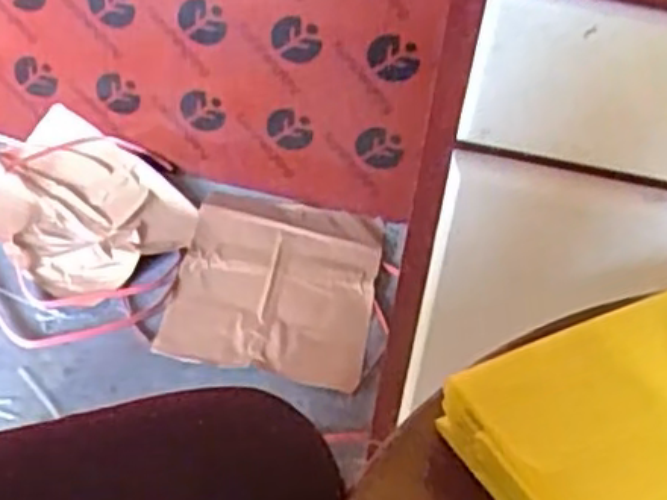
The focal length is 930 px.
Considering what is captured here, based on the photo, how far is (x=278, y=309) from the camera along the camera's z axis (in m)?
1.314

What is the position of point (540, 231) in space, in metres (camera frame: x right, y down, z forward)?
(0.164, -0.015, 0.748)

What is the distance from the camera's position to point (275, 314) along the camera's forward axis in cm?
128.3

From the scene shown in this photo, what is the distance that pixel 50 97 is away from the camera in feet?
4.809

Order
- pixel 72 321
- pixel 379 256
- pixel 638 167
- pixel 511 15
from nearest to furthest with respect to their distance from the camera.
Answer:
pixel 511 15, pixel 638 167, pixel 72 321, pixel 379 256

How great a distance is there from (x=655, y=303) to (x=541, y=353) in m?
0.086

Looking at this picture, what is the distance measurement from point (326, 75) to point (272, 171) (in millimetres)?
192

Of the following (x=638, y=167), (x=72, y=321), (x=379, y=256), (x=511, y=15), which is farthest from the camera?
(x=379, y=256)

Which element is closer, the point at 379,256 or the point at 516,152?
the point at 516,152

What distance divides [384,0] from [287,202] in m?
0.367

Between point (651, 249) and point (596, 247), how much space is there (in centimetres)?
4.0

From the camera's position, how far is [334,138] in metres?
1.394

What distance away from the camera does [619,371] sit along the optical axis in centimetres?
48.7

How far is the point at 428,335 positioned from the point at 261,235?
1.970 ft

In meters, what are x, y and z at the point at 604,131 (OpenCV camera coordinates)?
(0.196, -0.086, 0.686)

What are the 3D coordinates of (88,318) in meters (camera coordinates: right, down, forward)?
(-0.324, 0.091, 1.223)

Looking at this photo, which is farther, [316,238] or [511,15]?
[316,238]

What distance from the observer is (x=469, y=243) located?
774 mm

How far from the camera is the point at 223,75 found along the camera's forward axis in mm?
1370

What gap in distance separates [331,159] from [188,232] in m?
0.240

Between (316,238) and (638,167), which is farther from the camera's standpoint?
(316,238)

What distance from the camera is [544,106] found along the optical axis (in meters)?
0.682

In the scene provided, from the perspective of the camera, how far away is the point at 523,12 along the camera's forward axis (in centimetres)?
63.9
